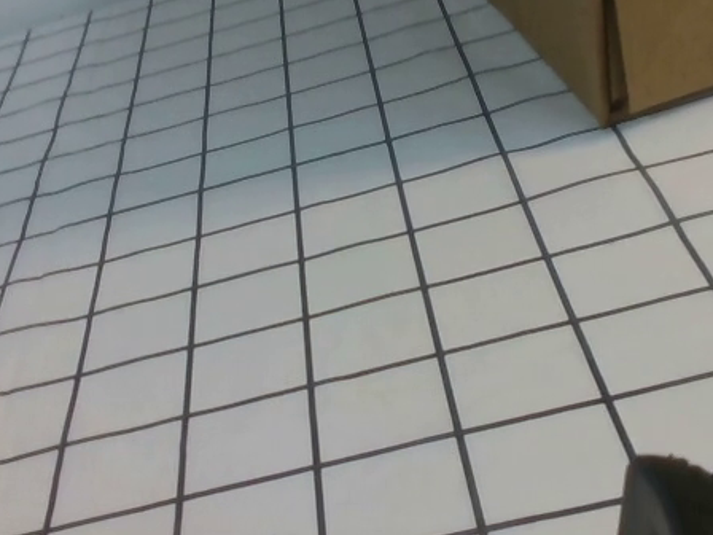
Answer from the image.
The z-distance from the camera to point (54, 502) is 33.0 cm.
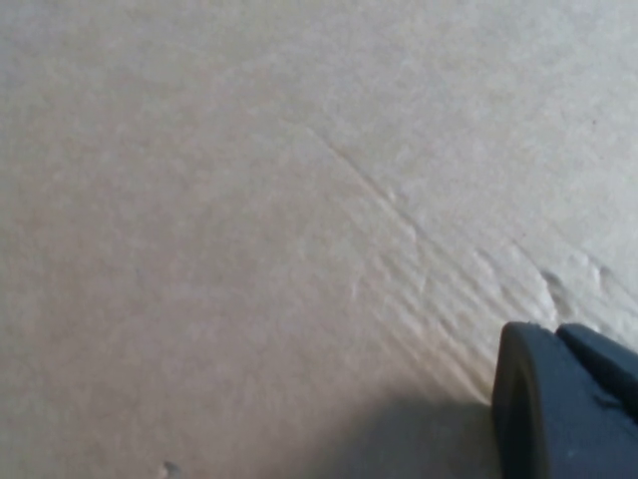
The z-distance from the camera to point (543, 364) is 9.7 cm.
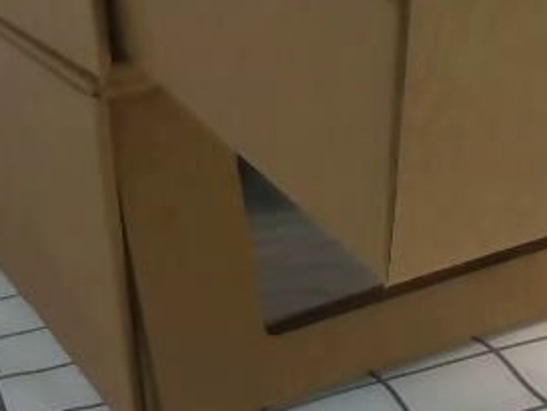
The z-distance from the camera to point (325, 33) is 27.3 cm.
